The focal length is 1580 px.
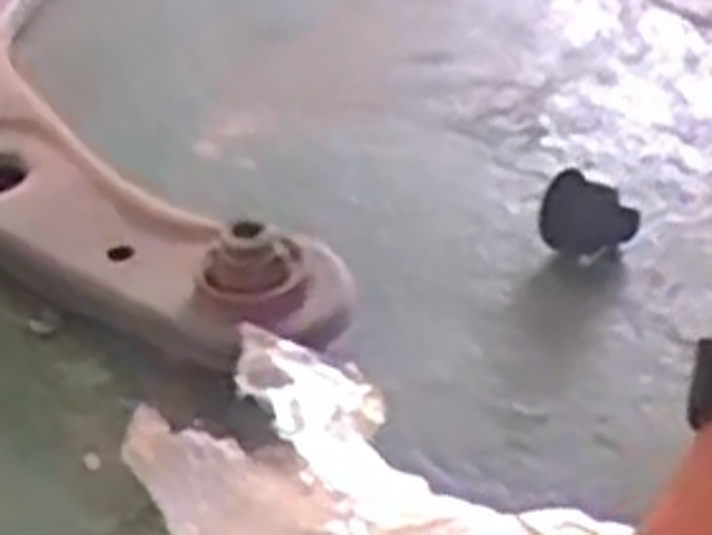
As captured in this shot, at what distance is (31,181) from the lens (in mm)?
855

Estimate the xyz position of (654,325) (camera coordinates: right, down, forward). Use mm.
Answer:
(147, 30, 824)

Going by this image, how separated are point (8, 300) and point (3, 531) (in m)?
0.150

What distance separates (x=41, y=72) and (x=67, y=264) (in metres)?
0.238

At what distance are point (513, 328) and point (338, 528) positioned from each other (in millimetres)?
230

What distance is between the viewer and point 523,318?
0.829m

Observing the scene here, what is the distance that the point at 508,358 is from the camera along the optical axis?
0.802 metres

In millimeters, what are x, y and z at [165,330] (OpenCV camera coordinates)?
(-96, 32, 797)

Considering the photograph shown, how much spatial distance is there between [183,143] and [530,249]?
289 mm

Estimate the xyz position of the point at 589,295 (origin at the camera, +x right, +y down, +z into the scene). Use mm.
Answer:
(118, 15, 850)

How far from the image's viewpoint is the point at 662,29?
1.095 metres

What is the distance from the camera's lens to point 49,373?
30.97 inches

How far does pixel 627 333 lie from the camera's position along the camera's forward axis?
32.18 inches

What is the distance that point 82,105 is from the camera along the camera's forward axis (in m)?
1.025

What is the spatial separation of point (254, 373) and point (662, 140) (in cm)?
37.6

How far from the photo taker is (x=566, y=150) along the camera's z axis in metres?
0.974

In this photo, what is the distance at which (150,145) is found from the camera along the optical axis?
105.2cm

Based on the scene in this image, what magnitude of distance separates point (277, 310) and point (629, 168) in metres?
0.282
